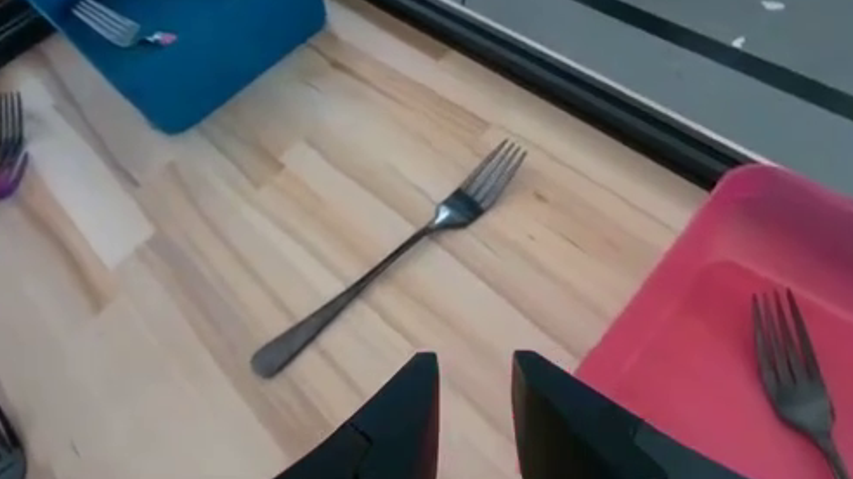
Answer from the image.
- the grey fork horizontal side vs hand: Right
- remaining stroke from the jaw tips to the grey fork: 5.4 inches
